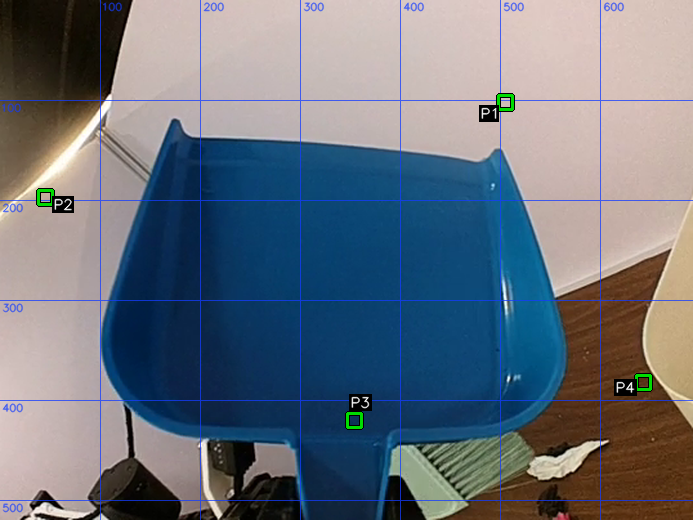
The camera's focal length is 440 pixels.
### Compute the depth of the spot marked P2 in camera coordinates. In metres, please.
0.856

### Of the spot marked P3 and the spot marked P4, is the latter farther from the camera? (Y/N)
Y.

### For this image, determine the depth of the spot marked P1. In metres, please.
0.545

